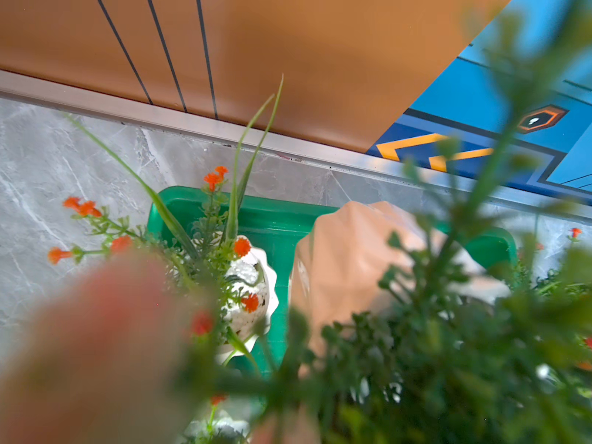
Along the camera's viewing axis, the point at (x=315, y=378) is 7.5 centimetres out.
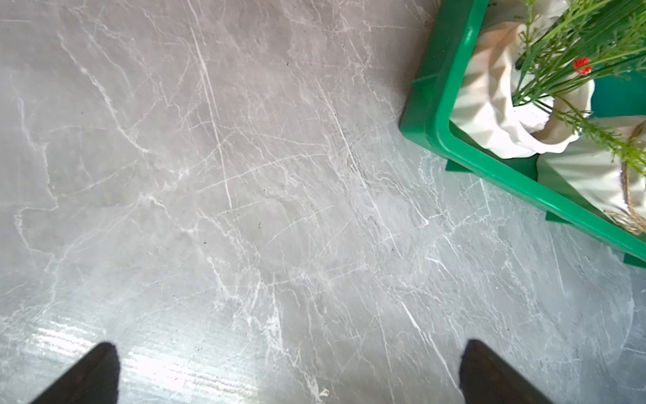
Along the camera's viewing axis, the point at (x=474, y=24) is 23.4 centimetres out.
